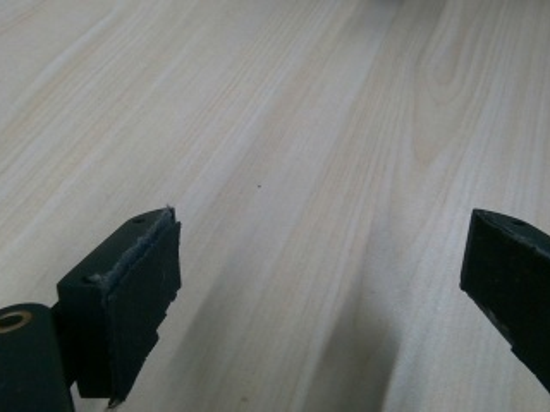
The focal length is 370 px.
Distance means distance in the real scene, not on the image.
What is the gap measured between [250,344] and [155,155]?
7.7 centimetres

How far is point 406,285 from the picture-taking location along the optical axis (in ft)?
0.41

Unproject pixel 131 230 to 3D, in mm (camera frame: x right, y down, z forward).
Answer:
(-31, 5, 81)

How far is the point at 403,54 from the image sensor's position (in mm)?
181

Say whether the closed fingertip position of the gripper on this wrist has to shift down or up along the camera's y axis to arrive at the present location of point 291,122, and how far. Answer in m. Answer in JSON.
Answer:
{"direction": "up", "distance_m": 0.041}

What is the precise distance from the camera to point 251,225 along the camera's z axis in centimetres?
13.2

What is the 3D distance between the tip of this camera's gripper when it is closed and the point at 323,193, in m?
0.03

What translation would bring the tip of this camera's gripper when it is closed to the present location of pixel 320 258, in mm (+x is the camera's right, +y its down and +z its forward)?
(1, 12, 16)

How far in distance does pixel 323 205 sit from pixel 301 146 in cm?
2.7

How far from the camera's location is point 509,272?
0.08 meters

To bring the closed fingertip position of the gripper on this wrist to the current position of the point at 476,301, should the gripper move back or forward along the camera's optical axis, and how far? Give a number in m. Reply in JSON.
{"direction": "back", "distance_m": 0.023}

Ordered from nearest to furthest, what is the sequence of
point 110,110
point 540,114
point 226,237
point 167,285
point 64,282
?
1. point 64,282
2. point 167,285
3. point 226,237
4. point 110,110
5. point 540,114

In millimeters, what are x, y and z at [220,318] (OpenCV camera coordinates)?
(-17, 35, 116)

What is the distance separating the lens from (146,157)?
0.14 meters

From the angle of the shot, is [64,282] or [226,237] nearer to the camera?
[64,282]

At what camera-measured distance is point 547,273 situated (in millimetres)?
68

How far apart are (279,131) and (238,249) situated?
0.177 feet

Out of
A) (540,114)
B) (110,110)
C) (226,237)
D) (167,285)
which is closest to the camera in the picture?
(167,285)

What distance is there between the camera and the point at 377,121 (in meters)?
0.16

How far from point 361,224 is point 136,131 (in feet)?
0.31

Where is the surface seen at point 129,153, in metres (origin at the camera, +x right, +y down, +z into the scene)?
(-0.054, -0.020, 0.141)

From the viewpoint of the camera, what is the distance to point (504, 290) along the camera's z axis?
7.9cm

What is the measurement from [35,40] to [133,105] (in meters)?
0.06

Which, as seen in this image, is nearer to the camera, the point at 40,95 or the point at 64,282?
the point at 64,282

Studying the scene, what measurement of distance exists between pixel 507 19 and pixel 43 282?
0.836ft

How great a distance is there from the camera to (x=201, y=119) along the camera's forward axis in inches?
5.98

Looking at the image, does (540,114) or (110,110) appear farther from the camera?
(540,114)
